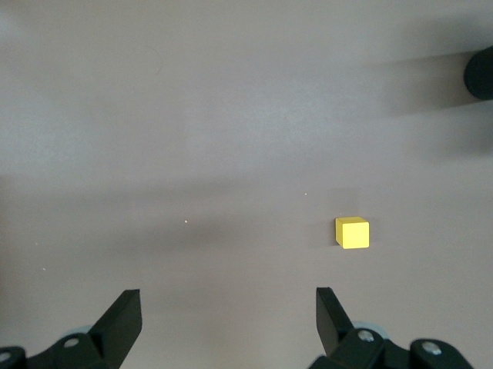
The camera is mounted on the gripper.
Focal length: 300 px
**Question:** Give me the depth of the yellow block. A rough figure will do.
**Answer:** Approx. 22 inches

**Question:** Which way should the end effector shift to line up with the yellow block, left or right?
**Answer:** Right

